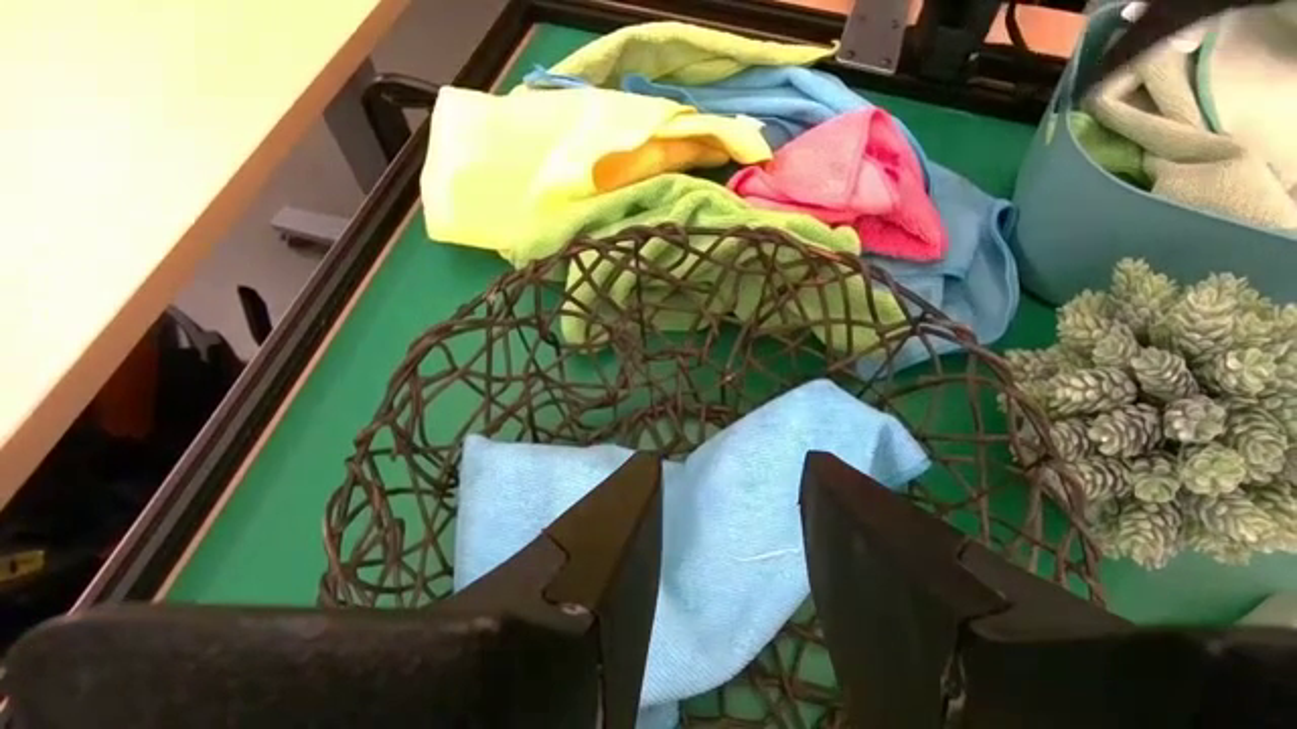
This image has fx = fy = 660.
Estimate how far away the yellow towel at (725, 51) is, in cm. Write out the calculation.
True size: about 20.0 cm
Edges: (570, 56), (833, 49)
Size in pixels = sqrt((833 - 570)^2 + (56 - 49)^2) = 263 px
Distance = focal length * true size / size in pixels = 660 * 20.0 / 263 = 50.2 cm
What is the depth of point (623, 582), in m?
0.07
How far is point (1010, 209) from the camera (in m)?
0.43
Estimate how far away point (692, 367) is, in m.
0.40
